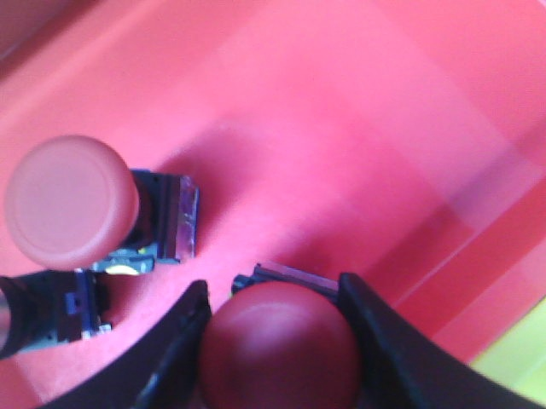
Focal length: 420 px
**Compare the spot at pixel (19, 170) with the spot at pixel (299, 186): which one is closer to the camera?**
spot at pixel (19, 170)

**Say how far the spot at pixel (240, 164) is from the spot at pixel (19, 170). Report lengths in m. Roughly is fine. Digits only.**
0.09

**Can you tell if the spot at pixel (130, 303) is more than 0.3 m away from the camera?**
nope

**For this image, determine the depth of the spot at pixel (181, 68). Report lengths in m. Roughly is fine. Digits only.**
0.21

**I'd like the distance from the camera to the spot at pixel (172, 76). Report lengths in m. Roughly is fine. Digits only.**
0.21

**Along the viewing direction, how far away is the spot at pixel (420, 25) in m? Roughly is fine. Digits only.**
0.19

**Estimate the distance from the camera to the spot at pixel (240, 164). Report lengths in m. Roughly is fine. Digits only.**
0.19

